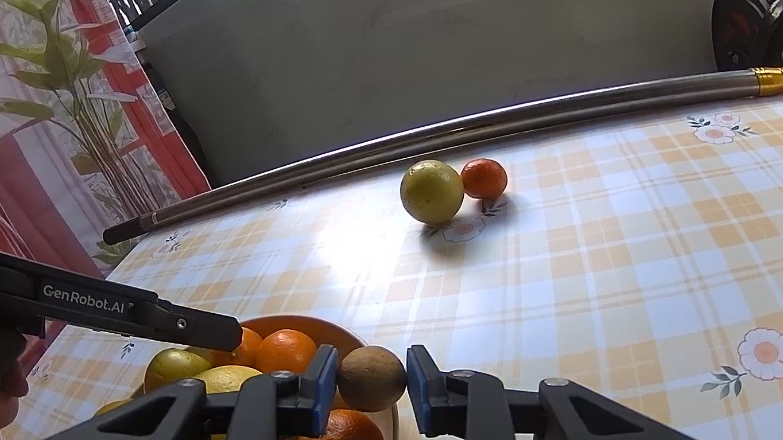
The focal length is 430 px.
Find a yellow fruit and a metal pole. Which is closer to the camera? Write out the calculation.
Yellow fruit: pixel (430, 187), depth ≈ 29.7 cm
Metal pole: pixel (318, 170), depth ≈ 48.4 cm
Depths: 29.7 < 48.4
Closer: yellow fruit
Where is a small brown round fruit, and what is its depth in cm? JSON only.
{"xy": [369, 377], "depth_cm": 12.8}
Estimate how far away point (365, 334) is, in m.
0.26
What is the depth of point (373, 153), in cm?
45.4
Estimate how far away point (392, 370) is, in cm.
12.9
